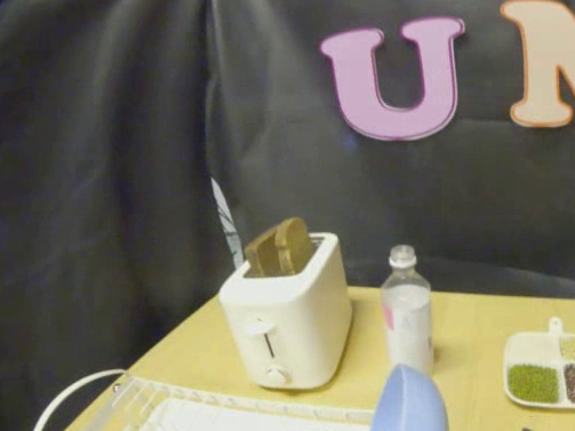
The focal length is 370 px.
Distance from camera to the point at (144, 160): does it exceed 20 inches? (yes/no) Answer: Yes
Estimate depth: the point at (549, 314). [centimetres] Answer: Approx. 47.8 centimetres
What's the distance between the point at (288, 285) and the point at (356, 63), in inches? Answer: Approx. 24.4 inches
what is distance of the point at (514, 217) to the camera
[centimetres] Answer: Approx. 68.4 centimetres
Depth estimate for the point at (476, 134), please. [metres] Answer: Approx. 0.695 metres
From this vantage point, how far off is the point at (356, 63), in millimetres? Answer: Approx. 799 millimetres
